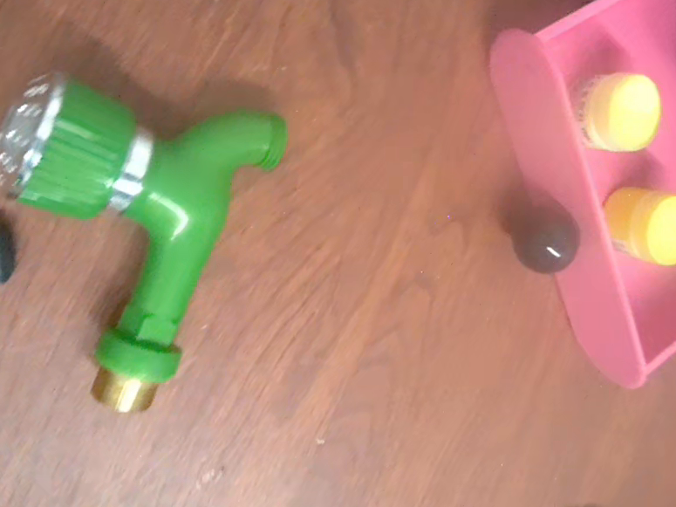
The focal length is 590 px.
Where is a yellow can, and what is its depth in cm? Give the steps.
Pixel: (649, 220)
Endpoints: (642, 259), (655, 191)
Span in the image = √((655 − 642)² + (259 − 191)²) = 69 px
Actual span ≈ 3.2 cm
Distance = focal length × actual span / span in the image = 590 × 3.2 / 69 = 27.4 cm
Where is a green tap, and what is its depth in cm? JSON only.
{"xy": [78, 162], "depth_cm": 16.8}
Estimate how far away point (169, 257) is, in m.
0.196
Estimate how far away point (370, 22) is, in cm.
24.7
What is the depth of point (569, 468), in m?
0.334
